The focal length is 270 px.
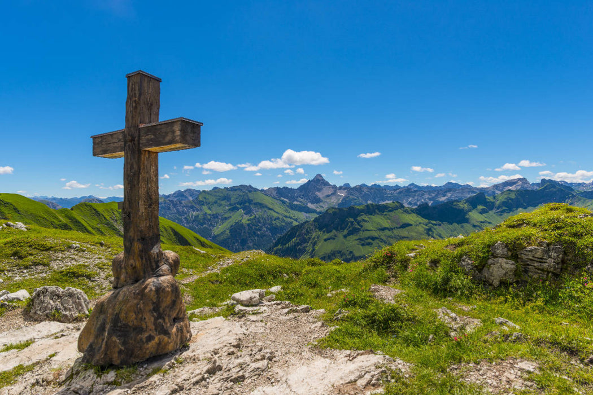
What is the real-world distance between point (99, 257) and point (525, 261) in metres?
30.6

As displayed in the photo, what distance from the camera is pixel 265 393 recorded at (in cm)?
714

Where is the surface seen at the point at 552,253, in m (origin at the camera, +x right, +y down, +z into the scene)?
(12.26, 2.66, 12.88)

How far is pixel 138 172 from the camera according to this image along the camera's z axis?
9203 mm

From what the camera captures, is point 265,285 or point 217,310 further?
point 265,285

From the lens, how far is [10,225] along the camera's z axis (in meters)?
31.3

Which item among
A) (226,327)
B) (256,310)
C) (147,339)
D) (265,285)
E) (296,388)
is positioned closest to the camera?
(296,388)

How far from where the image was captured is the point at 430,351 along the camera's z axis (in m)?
8.14

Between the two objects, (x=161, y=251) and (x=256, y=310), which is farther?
(x=256, y=310)

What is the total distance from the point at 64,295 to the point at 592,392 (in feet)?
67.8

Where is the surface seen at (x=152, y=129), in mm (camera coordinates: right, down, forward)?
(-4778, -2253, 8914)

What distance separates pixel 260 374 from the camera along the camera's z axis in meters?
8.03

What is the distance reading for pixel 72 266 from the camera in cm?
2098

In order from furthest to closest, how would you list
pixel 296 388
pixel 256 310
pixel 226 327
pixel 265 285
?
pixel 265 285
pixel 256 310
pixel 226 327
pixel 296 388

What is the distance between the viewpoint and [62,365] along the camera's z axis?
9094 mm

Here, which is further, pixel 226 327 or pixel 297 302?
pixel 297 302

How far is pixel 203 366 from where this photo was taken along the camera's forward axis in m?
8.32

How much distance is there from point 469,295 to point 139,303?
14.6 m

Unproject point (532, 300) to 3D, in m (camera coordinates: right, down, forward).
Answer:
(10.42, 4.55, 11.88)

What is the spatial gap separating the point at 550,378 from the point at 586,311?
6236 millimetres

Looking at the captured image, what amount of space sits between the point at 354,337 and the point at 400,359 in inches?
78.1

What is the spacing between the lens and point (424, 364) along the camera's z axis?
761 cm

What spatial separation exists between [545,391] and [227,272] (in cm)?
1903
